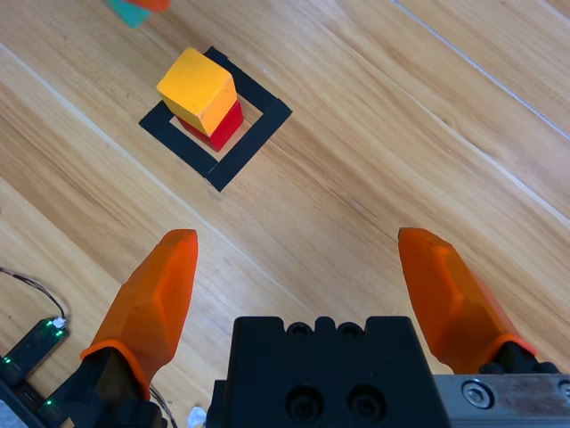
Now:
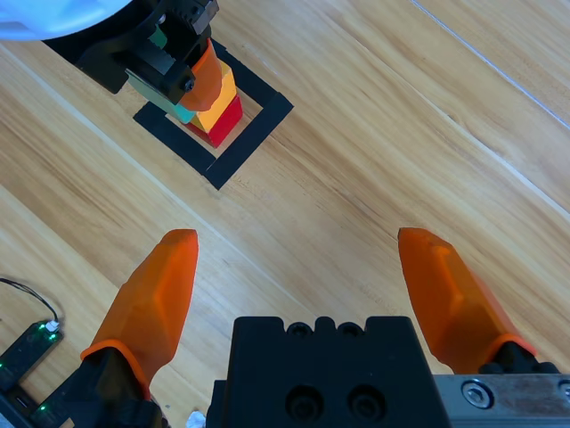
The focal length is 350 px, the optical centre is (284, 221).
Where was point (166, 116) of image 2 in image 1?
[170, 121]
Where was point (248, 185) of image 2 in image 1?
[248, 187]
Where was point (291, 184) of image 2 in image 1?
[290, 186]
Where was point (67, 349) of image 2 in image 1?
[73, 346]
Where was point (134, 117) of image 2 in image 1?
[140, 122]
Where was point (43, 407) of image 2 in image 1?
[49, 402]
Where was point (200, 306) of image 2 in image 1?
[202, 304]
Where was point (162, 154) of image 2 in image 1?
[166, 158]
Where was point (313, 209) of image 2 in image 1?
[311, 210]
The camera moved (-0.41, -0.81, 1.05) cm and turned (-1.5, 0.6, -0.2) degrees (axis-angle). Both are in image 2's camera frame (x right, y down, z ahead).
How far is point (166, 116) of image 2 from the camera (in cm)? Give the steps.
Match in image 1: (170, 121)
Lens distortion: small
Corrected for the turn = (170, 121) rotated by (1.5, -0.6, 0.2) degrees = (165, 110)
Shift in y = 110 - 116 = -6 px, too small to triangulate
Depth ~ 31.2 cm
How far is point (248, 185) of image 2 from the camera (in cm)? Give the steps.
Match in image 1: (248, 187)
Lens distortion: small
Corrected for the turn = (248, 187) rotated by (1.5, -0.6, 0.2) degrees = (244, 178)
Shift in y = 178 - 185 = -7 px, too small to triangulate
Depth ~ 30.9 cm
